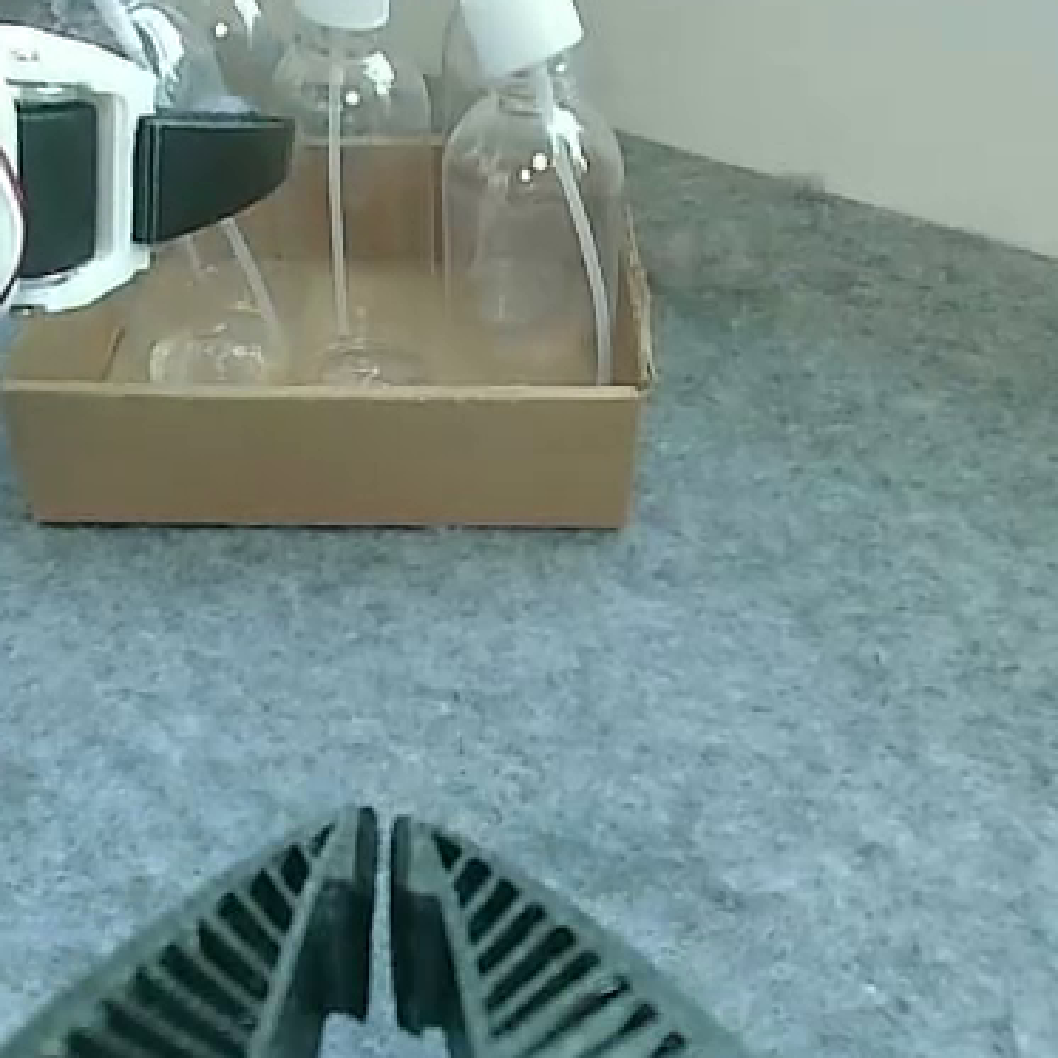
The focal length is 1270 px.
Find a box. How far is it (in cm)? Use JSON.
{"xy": [117, 446], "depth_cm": 30.4}
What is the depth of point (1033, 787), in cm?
26.0
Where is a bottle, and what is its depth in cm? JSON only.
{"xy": [534, 168], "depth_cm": 28.1}
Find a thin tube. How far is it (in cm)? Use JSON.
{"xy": [540, 78], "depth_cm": 27.0}
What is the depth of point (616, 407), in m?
0.295
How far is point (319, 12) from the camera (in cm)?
29.9
